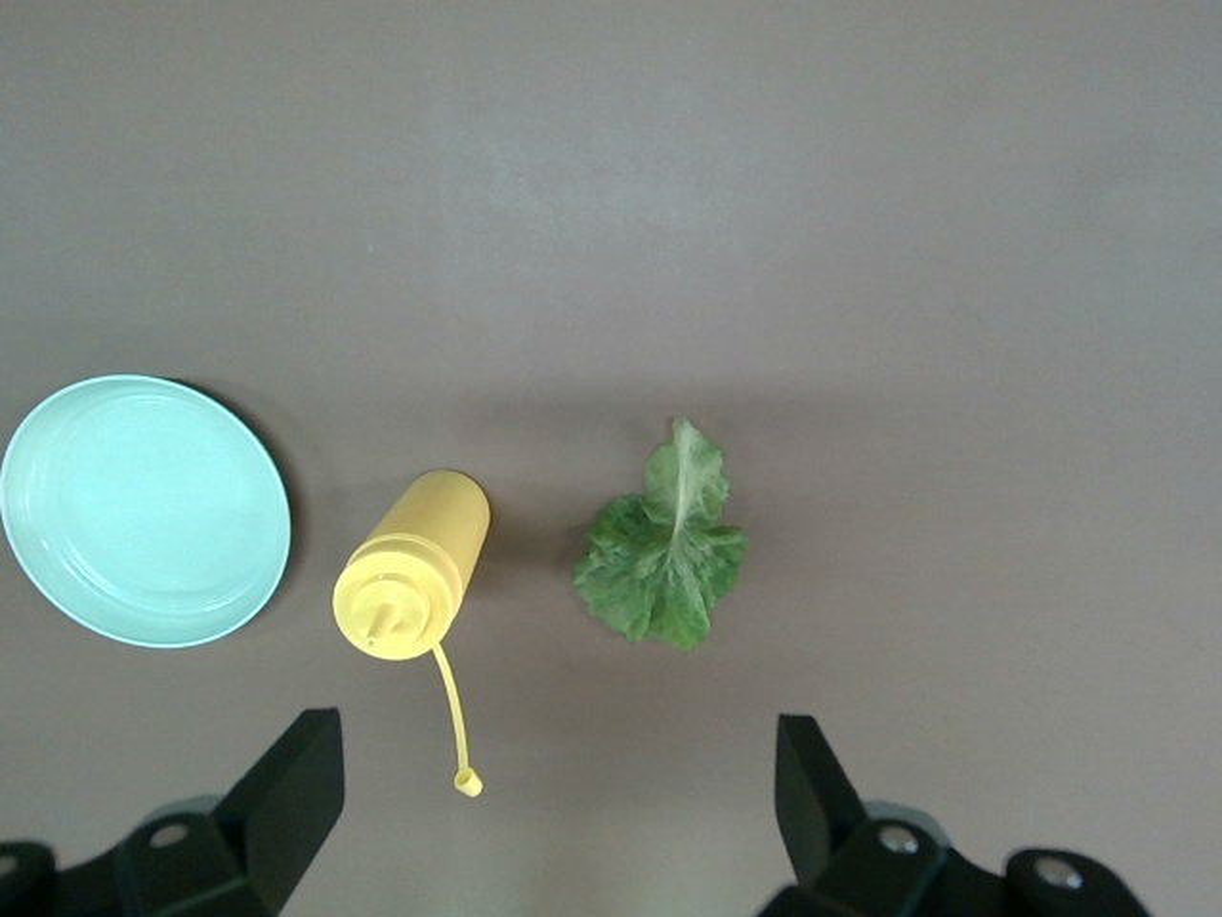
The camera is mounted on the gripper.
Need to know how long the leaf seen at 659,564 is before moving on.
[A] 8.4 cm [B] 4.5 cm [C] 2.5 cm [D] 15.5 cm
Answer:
[D] 15.5 cm
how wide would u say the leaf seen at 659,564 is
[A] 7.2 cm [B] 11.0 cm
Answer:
[B] 11.0 cm
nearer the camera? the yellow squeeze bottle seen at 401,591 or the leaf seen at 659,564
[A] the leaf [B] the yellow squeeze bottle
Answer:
[B] the yellow squeeze bottle
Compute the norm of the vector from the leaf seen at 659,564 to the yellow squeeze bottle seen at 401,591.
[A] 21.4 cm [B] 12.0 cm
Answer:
[A] 21.4 cm
